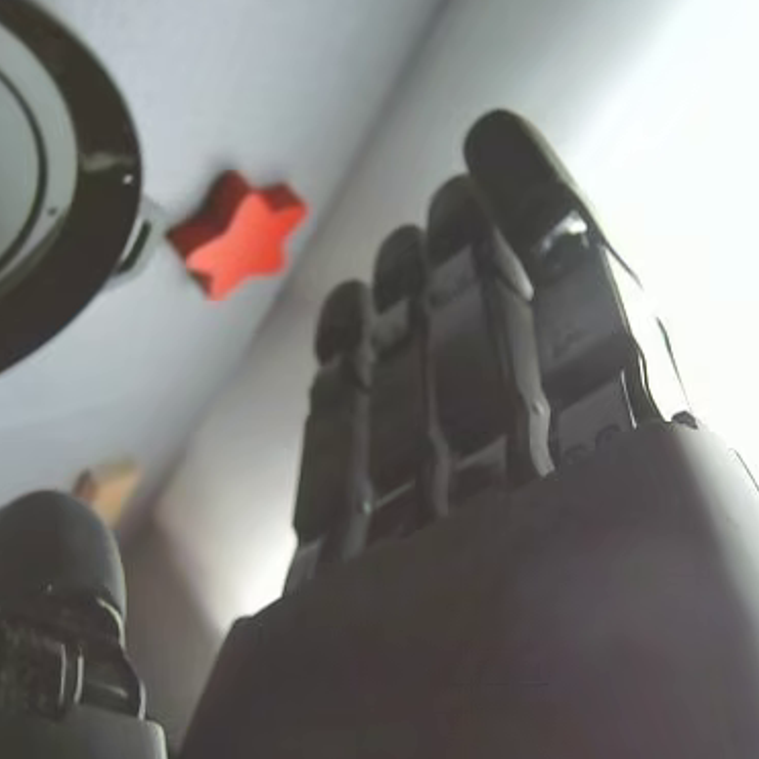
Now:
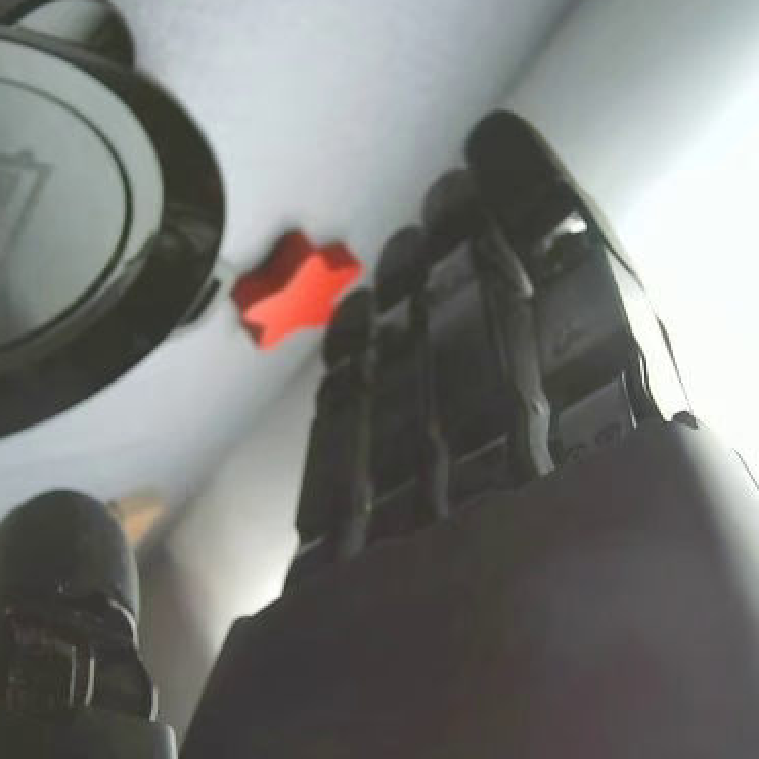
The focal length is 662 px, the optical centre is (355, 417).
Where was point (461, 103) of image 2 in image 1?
[392, 27]
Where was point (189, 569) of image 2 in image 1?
[173, 536]
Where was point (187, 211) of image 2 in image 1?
[103, 153]
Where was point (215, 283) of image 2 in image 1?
[145, 227]
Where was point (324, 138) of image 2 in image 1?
[245, 68]
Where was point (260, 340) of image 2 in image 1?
[210, 290]
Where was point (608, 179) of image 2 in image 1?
[552, 98]
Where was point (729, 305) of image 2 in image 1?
[683, 222]
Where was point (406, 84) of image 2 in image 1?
[327, 7]
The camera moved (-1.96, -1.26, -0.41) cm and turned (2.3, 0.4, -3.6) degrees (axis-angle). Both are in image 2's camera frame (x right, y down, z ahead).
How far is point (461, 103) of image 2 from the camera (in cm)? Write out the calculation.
Match in image 1: (392, 27)
Lens distortion: small
Without the rotation = (392, 27) rotated by (-2.3, -0.4, 3.6) degrees = (410, 65)
Disparity in x = 410 - 461 = -51 px
Pixels from centre = 410 - 355 = 55 px
Depth = (focal length * move right - pixels from centre * move ahead) / disparity = (662 * (-1.96) - 55 * (-0.41)) / (-51) = (-1297.52 - (-22.55)) / (-51) = -1274.97 / (-51) = 25.0 cm
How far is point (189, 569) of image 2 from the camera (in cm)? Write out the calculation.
Match in image 1: (173, 536)
Lens distortion: small
Without the rotation = (173, 536) rotated by (-2.3, -0.4, 3.6) degrees = (159, 552)
Disparity in x = 159 - 189 = -30 px
Pixels from centre = 159 - 355 = -196 px
Depth = (focal length * move right - pixels from centre * move ahead) / disparity = (662 * (-1.96) - (-196) * (-0.41)) / (-30) = (-1297.52 - 80.36) / (-30) = -1377.88 / (-30) = 45.9 cm
